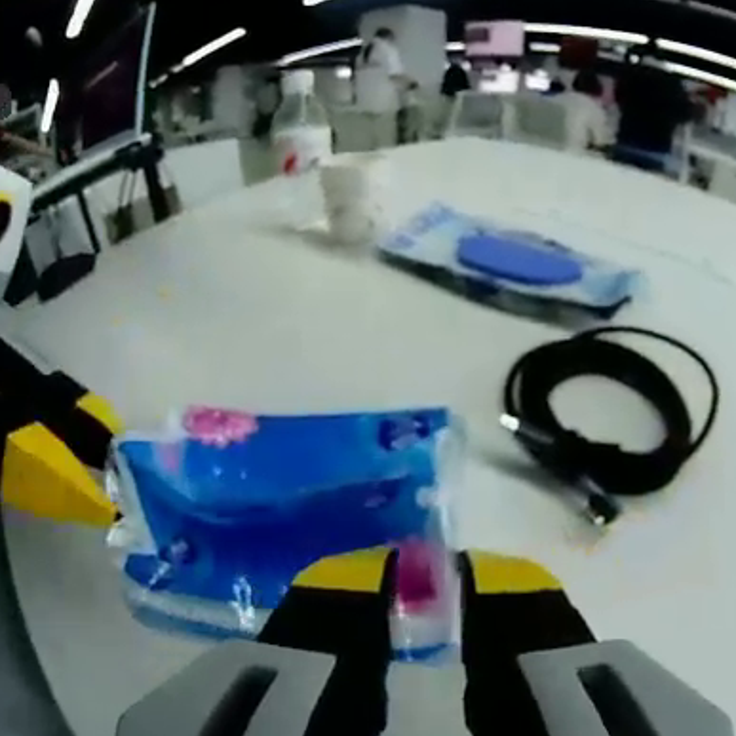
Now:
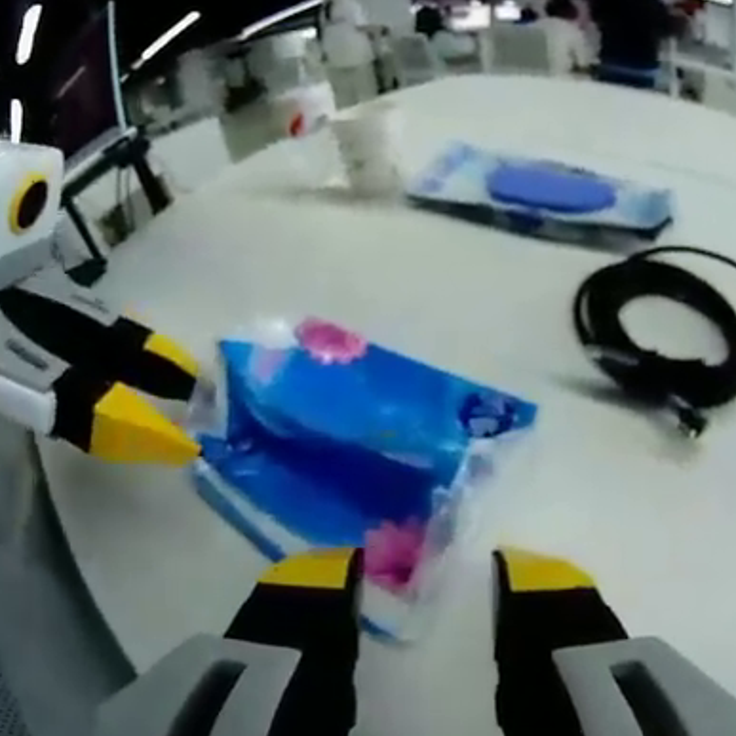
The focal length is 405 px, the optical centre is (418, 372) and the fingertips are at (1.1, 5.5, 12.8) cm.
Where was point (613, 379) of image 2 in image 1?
[532, 456]
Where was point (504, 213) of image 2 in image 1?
[463, 279]
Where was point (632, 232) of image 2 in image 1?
[587, 310]
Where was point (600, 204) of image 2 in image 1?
[563, 279]
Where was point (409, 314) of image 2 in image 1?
[348, 368]
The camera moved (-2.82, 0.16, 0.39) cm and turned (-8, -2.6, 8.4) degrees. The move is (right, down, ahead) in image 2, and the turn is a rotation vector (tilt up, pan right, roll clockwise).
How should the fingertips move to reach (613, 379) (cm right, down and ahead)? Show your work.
Match in image 1: (532, 456)
Lens distortion: too large to triangulate
Estimated depth ≈ 17.0 cm
Right of the camera ≈ 8.9 cm
Down from the camera ≈ 0.3 cm
Offset = (right, down, depth) - fingertips = (8.9, 0.3, 17.0) - (1.1, 5.5, 12.8) = (7.8, -5.2, 4.2) cm
Between the fingers? no
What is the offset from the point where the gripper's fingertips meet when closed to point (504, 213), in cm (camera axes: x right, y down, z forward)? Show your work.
Match in image 1: (463, 279)
Lens distortion: too large to triangulate
Estimated depth ≈ 26.8 cm
Right of the camera ≈ 6.2 cm
Down from the camera ≈ -11.3 cm
Offset = (right, down, depth) - fingertips = (6.2, -11.3, 26.8) - (1.1, 5.5, 12.8) = (5.1, -16.8, 14.0) cm
Between the fingers? no
